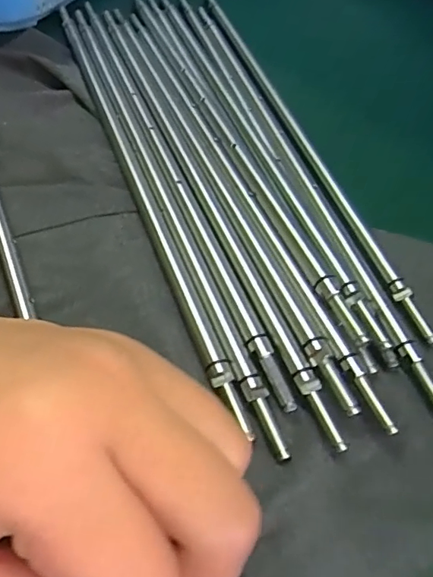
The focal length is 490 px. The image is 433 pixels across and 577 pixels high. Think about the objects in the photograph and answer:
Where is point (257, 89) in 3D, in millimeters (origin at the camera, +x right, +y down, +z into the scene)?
(21, -106, 257)

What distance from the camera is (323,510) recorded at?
0.475 ft

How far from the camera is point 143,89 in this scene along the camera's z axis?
0.25 meters

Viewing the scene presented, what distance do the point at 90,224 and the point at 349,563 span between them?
0.492 feet

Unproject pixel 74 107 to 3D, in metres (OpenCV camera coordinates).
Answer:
(-0.072, -0.092, 0.246)

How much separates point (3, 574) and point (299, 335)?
0.11 metres

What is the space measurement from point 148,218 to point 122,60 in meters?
0.12

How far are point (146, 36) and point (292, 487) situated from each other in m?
0.26

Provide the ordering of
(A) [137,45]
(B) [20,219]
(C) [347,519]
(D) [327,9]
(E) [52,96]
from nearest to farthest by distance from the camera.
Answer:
1. (C) [347,519]
2. (B) [20,219]
3. (E) [52,96]
4. (A) [137,45]
5. (D) [327,9]

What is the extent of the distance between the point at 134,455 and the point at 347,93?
19.35 inches

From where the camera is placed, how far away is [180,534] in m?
0.10

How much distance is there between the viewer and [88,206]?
206 millimetres

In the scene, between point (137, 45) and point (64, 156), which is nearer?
point (64, 156)

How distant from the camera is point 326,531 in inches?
5.57

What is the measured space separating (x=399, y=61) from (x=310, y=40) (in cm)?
10.0

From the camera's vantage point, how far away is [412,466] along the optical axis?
0.505 ft

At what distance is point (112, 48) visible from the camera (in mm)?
272

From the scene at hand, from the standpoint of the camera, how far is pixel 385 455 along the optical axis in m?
0.15

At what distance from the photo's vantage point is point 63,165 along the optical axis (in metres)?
0.22

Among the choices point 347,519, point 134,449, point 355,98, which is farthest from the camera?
point 355,98

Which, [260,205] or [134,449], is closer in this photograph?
[134,449]

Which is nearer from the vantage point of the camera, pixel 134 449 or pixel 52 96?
pixel 134 449

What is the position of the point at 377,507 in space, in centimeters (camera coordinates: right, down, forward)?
(4.7, 6.4, 14.7)
